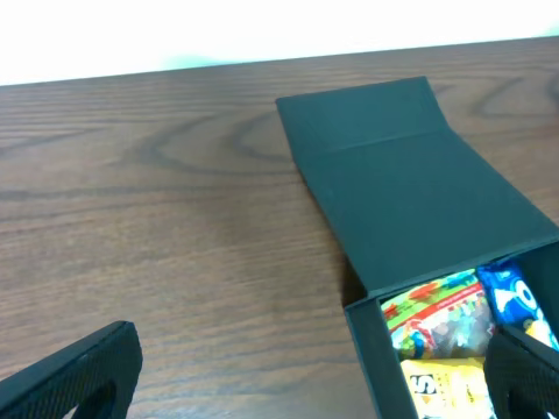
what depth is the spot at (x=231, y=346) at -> Approximately 34.0 cm.
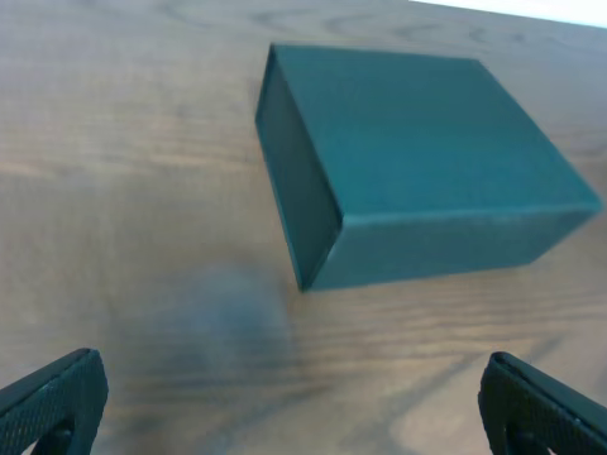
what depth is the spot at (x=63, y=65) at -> Approximately 36.1 cm.
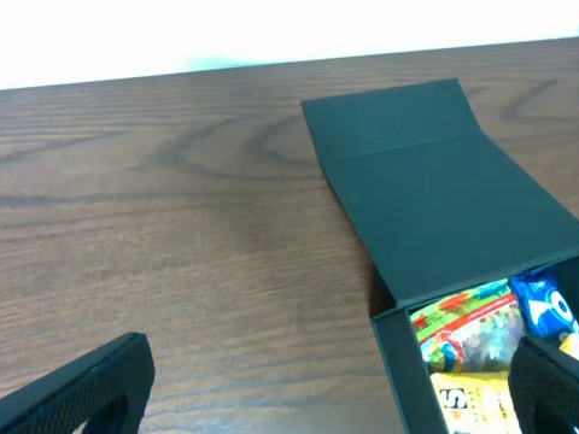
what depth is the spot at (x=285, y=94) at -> Approximately 43.6 cm.
